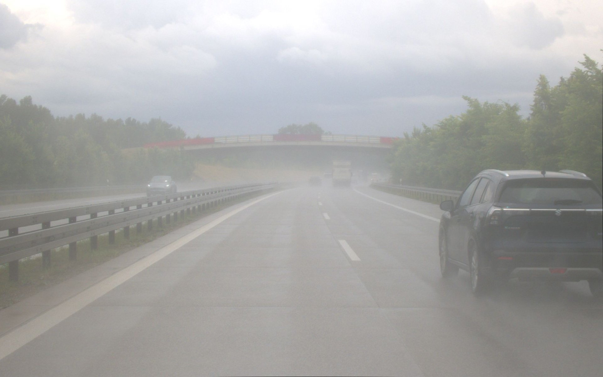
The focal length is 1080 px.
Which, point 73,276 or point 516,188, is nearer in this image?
point 516,188

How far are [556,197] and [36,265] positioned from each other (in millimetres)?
10369

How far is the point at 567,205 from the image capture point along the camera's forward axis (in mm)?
10957

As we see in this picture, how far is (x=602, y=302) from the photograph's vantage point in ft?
36.0

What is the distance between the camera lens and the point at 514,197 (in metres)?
11.0

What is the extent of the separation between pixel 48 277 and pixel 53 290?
154 cm

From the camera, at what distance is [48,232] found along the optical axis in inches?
617

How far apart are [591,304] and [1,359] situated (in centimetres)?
587

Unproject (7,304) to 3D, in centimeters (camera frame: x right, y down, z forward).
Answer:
(-336, 137, 1238)

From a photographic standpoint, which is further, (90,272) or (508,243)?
(90,272)

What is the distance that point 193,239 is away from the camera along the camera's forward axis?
24.7 meters

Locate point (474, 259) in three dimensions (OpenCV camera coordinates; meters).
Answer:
(1.81, 0.77, 11.13)

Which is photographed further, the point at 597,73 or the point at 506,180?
the point at 597,73

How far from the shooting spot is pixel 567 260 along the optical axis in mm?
11075

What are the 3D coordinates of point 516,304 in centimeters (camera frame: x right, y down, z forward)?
(224, 123, 1112)

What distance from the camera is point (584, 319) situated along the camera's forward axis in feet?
36.1

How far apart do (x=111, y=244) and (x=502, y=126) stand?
34.0 m

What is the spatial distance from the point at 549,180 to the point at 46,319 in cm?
539

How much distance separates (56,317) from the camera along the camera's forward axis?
1128 cm

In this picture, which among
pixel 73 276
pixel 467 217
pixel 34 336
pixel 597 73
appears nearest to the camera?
pixel 34 336

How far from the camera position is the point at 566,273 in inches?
436

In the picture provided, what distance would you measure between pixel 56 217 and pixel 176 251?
18.3 feet

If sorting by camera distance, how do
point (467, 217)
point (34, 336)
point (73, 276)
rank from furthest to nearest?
point (73, 276), point (467, 217), point (34, 336)
